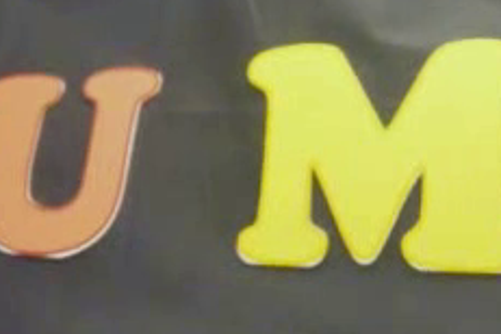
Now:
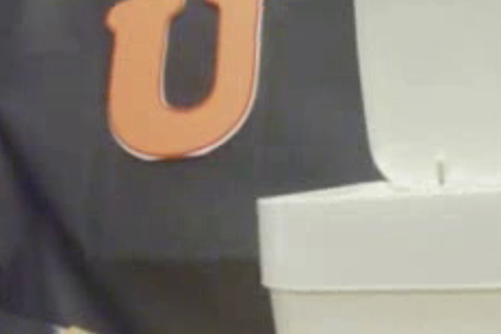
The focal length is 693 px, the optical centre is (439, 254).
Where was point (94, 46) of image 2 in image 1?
out of view
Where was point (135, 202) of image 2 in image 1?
out of view
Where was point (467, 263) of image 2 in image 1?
out of view
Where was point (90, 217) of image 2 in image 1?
out of view
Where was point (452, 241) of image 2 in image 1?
out of view
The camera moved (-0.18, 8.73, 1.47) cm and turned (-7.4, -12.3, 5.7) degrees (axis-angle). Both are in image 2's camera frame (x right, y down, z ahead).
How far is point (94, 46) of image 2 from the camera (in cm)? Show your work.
In image 1: out of view, so can't triangulate
Depth ≈ 98.6 cm
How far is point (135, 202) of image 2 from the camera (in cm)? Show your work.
In image 1: out of view, so can't triangulate
Depth ≈ 97.5 cm
